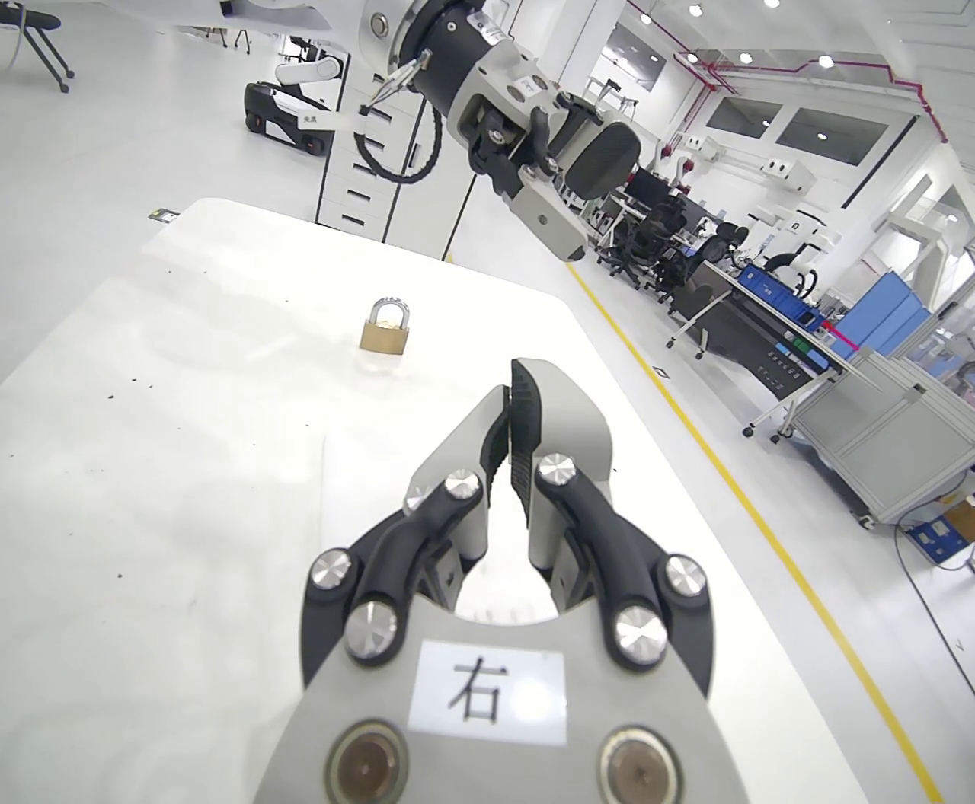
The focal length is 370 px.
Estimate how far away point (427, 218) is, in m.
2.060
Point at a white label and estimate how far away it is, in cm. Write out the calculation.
Position in the image: (468, 690)
Endpoints: (414, 686), (566, 700)
Size in the image = sqrt((566 - 414)^2 + (700 - 686)^2) = 153 px
True size ≈ 2.2 cm
Distance from the camera = focal length * true size / size in the image = 370 * 2.2 / 153 = 5.3 cm
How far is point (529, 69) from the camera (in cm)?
21.1
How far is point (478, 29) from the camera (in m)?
0.188
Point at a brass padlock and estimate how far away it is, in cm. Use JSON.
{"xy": [381, 336], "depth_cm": 37.7}
